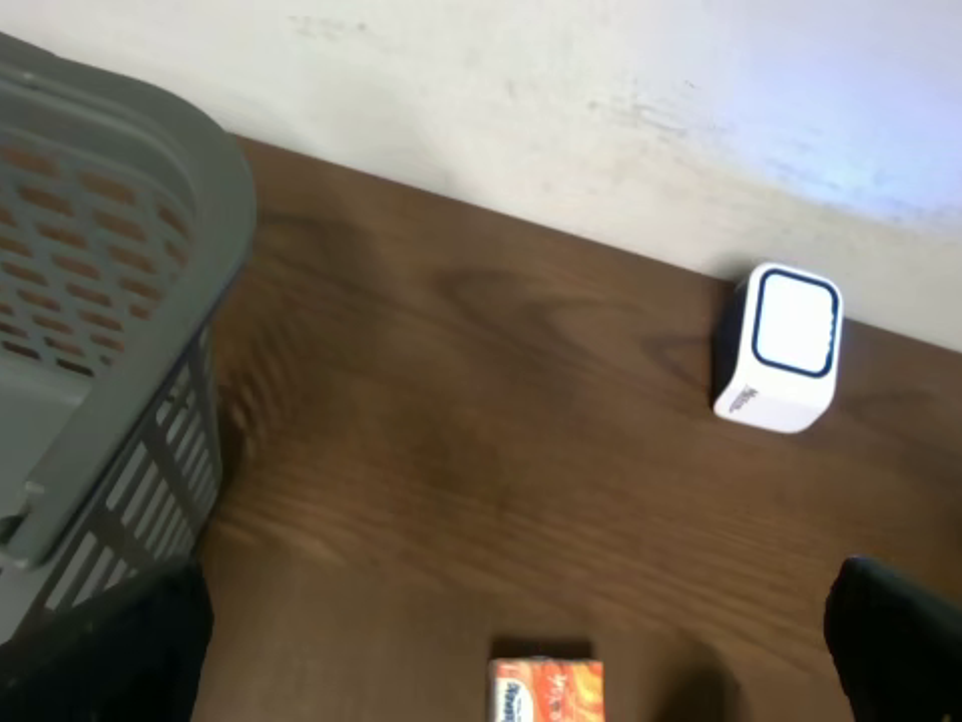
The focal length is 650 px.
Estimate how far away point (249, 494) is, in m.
0.454
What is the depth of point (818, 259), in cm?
60.9
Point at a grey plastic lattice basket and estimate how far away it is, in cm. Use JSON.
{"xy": [75, 418], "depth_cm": 19.6}
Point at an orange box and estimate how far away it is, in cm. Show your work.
Position in the image: (546, 690)
Edge pixels: (494, 689), (602, 689)
Size in pixels = 602 - 494 = 108 px
True size ≈ 7.0 cm
Depth = focal length × true size / size in pixels = 650 × 7.0 / 108 = 42.1 cm
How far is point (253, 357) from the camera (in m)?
0.505
